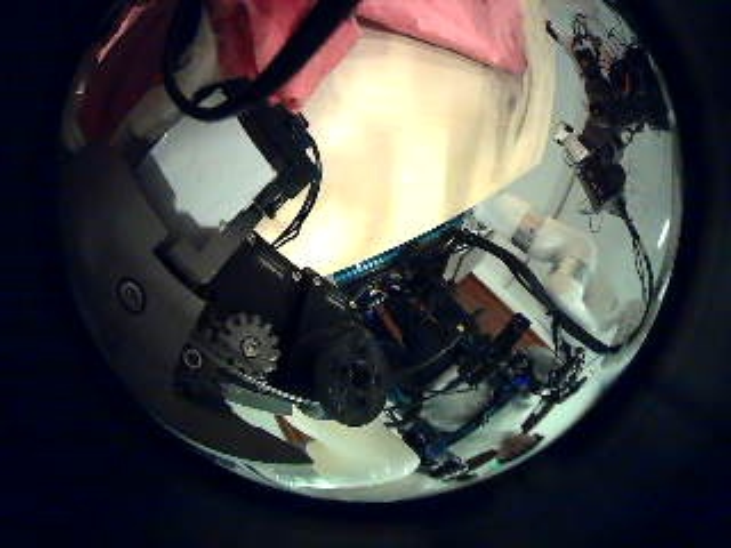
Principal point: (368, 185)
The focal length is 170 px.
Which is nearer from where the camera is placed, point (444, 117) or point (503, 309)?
point (444, 117)

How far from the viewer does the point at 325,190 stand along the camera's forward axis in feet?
0.472

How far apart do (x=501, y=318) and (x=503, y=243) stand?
0.632m

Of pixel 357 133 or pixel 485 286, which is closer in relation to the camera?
pixel 357 133

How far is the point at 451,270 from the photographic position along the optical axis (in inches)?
43.10

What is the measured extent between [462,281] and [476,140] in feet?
5.107

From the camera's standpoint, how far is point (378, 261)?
30.1 centimetres

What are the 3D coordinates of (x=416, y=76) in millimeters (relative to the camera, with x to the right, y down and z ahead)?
(43, -95, 133)

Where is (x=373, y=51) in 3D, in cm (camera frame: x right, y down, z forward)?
(0.4, -10.0, 10.9)

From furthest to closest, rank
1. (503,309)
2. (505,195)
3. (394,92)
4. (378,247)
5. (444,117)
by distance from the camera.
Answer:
(503,309) > (505,195) > (378,247) > (444,117) > (394,92)

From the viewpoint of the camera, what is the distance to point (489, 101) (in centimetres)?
18.9

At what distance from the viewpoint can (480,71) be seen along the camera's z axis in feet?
0.528

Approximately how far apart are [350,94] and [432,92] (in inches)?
3.26

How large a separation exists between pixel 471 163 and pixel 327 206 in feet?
0.672

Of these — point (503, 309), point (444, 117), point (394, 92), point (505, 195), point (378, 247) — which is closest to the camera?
point (394, 92)

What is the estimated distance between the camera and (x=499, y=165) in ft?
0.891

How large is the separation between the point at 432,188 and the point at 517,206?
10.04 inches

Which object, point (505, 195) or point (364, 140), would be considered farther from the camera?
point (505, 195)

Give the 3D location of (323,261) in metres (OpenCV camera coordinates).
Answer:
(-0.050, 0.085, 0.180)

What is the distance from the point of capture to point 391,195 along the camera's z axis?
0.181 meters

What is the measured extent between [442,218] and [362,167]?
16.6 cm

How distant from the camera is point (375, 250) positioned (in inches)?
8.28

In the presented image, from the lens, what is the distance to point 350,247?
0.620 feet
